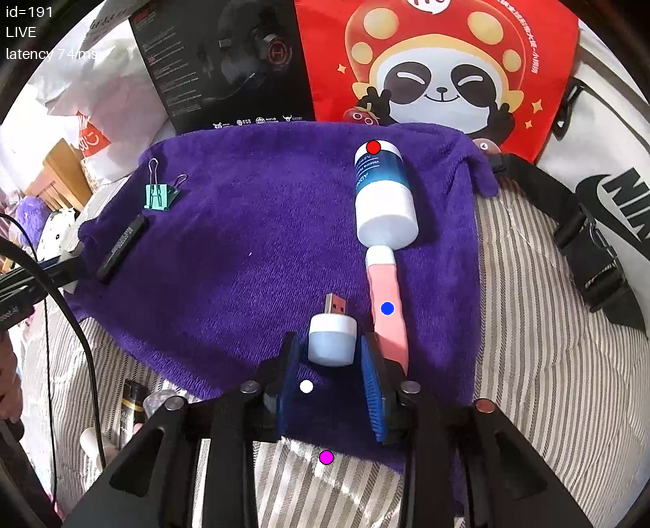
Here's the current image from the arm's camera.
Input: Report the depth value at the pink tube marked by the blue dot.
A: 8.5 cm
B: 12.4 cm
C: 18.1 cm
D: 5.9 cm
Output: B
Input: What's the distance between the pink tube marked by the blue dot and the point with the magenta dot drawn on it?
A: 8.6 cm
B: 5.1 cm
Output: A
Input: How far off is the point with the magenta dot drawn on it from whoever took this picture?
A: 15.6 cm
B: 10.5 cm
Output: B
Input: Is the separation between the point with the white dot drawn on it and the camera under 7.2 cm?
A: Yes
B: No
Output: B
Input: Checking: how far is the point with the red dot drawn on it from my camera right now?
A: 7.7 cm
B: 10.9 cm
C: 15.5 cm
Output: C
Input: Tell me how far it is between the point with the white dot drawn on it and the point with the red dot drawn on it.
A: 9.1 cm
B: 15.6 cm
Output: B
